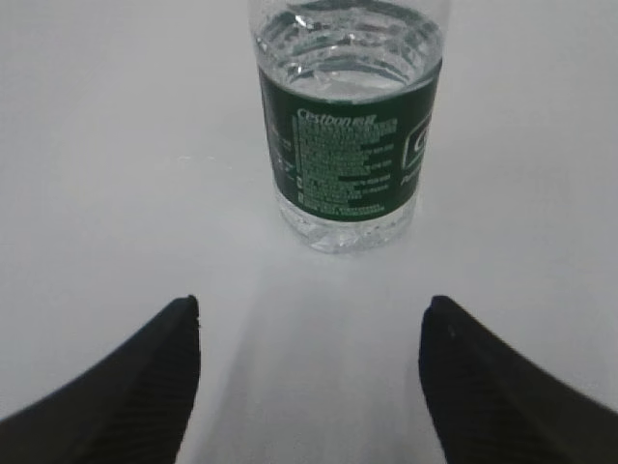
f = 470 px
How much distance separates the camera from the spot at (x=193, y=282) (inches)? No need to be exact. 8 inches
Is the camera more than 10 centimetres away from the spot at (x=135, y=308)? yes
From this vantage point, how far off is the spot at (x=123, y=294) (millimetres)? 192 millimetres
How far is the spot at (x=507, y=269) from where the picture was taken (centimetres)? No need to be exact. 19 centimetres
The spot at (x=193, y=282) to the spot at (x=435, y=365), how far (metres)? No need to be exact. 0.12 metres
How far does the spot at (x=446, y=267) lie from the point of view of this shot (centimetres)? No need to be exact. 19 centimetres
